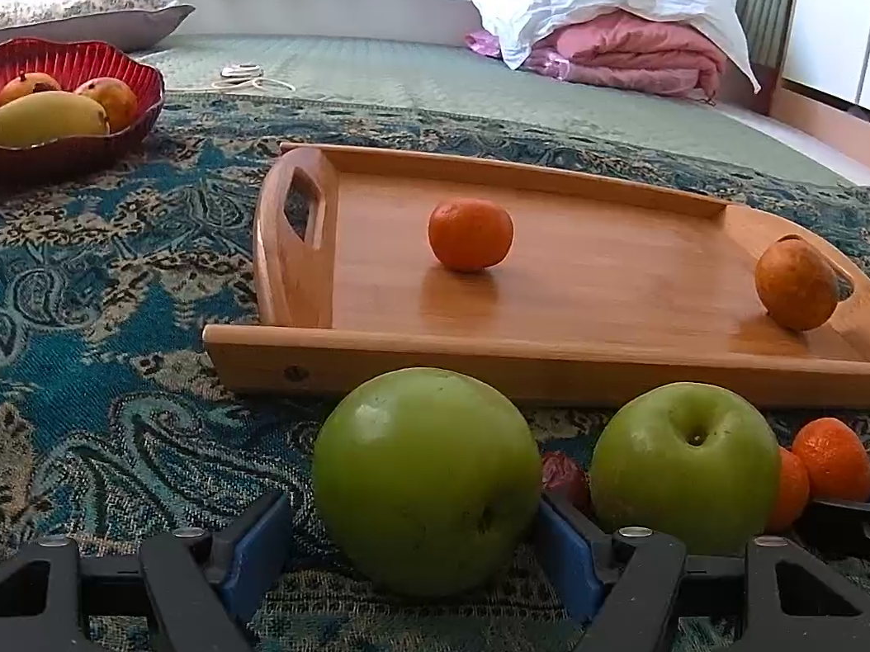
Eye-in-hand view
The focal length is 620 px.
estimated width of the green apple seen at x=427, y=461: 5 cm
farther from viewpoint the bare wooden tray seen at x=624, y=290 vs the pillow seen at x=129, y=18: the pillow
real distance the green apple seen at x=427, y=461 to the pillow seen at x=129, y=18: 135 cm
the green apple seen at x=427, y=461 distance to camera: 13 cm
